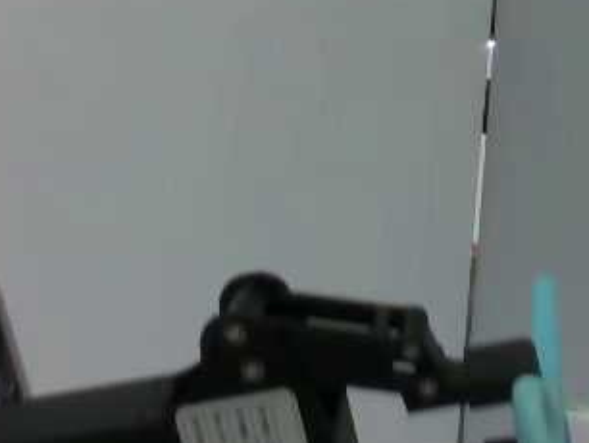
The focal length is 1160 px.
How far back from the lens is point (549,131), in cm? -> Roughly 84.3 cm.
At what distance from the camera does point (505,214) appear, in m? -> Looks like 0.889 m.
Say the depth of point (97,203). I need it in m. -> Somewhere near 0.816 m.
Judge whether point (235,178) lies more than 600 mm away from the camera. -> yes
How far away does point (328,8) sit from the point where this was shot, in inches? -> The depth is 34.2 in.
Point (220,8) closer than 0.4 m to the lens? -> no
